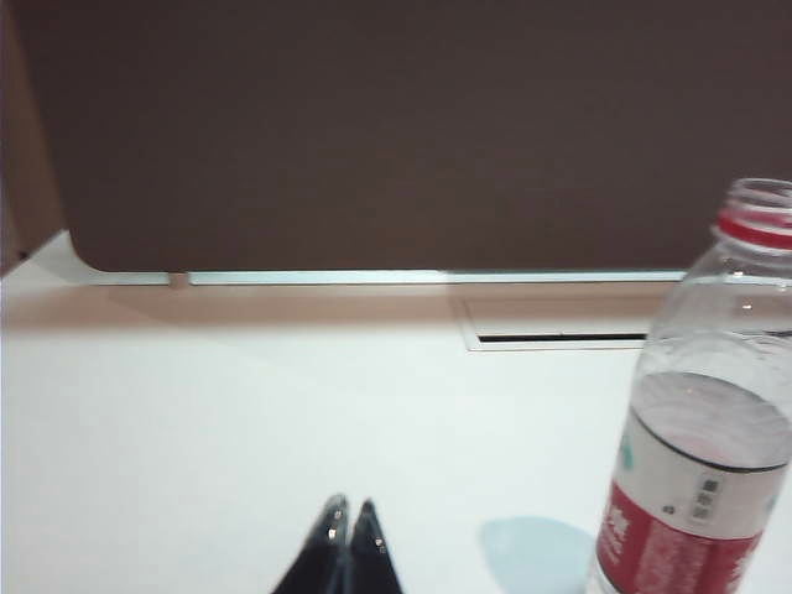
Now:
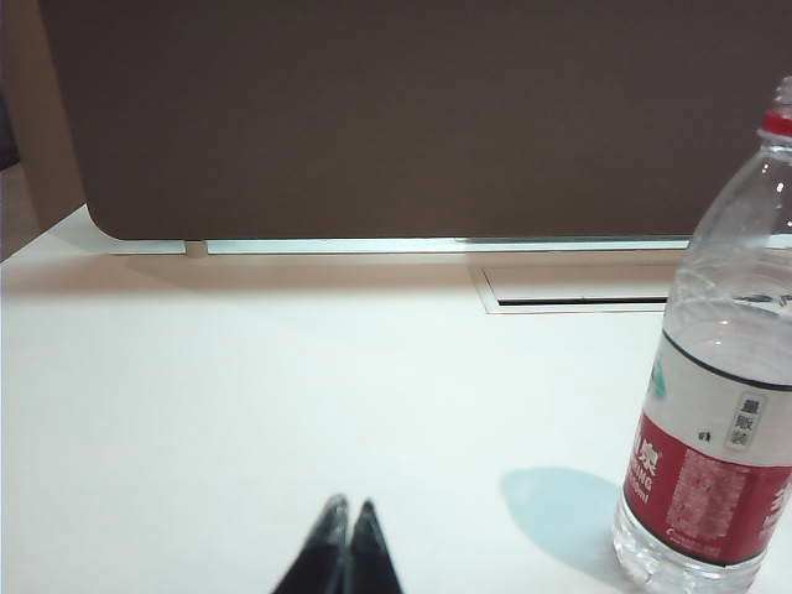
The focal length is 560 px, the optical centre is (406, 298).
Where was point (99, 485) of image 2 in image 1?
[82, 540]
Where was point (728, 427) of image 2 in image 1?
[690, 503]
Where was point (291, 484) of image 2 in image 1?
[273, 538]
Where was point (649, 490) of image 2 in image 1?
[618, 554]
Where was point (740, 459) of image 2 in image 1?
[702, 532]
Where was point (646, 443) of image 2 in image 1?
[616, 509]
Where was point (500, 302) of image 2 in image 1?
[481, 338]
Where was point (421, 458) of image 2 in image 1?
[401, 508]
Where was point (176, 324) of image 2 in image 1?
[158, 363]
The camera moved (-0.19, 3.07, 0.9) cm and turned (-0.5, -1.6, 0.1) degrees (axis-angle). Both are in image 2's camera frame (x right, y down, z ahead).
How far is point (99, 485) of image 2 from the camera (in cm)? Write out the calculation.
Match in image 1: (82, 540)
Lens distortion: small
Corrected for the turn = (82, 540) rotated by (0.5, 1.6, -0.1) degrees = (104, 531)
Shift in y = 531 - 485 = 46 px
Pixels from centre = 531 - 298 = 233 px
Depth = (focal length * move down - pixels from centre * move ahead) / shift = (560 * 3.07 - 233 * 0.9) / 46 = (1719.2 - 209.7) / 46 = 1509.5 / 46 = 32.8 cm
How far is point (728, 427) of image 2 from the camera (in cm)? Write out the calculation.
Match in image 1: (690, 503)
Lens distortion: small
Corrected for the turn = (690, 503) rotated by (0.5, 1.6, -0.1) degrees = (709, 500)
Shift in y = 500 - 427 = 73 px
Pixels from centre = 500 - 298 = 202 px
Depth = (focal length * move down - pixels from centre * move ahead) / shift = (560 * 3.07 - 202 * 0.9) / 73 = (1719.2 - 181.8) / 73 = 1537.4 / 73 = 21.1 cm
